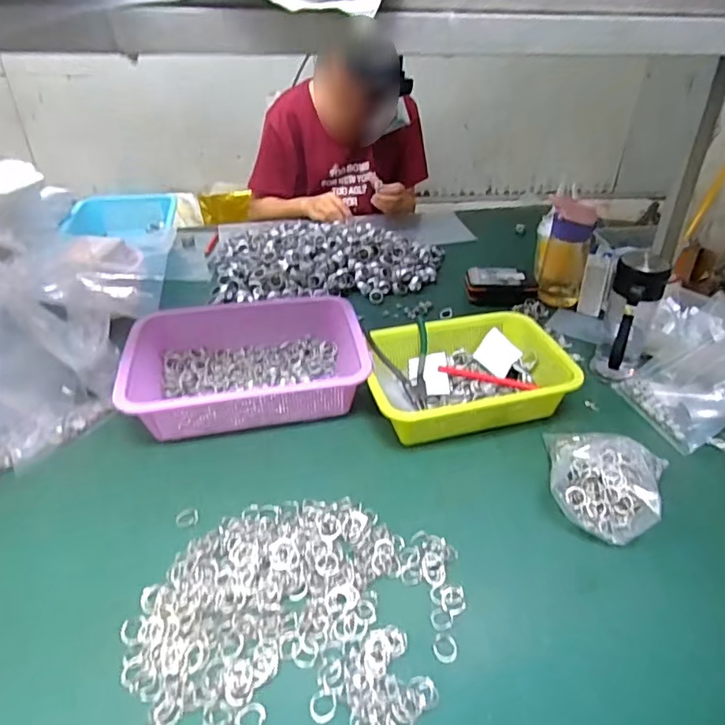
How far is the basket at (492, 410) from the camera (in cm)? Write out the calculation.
Endpoints: (372, 398), (580, 366)
Physical size ≈ 29.3 cm
Size in the image = √((580 - 372)² + (398 - 366)²) = 210 px
Focal length ≈ 550 px
Depth = focal length × physical size / size in the image = 550 × 29.3 / 210 = 76.7 cm
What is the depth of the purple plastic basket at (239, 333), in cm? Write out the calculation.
Endpoints: (112, 393), (371, 357)
Physical size ≈ 36.5 cm
Size in the image = √((371 - 112)² + (393 - 357)²) = 261 px
Depth = focal length × physical size / size in the image = 550 × 36.5 / 261 = 76.9 cm
